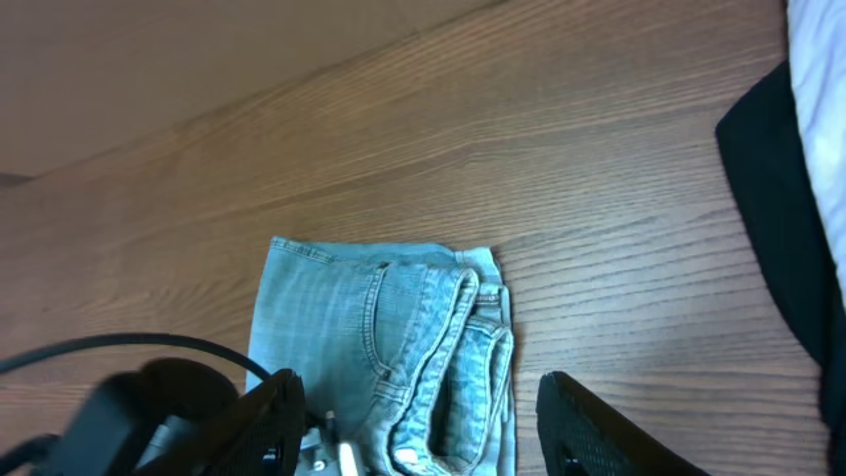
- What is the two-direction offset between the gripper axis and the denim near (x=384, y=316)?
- Left: 3.4 centimeters, then down: 15.8 centimeters.
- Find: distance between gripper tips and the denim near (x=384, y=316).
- Roughly 30.0 centimeters.
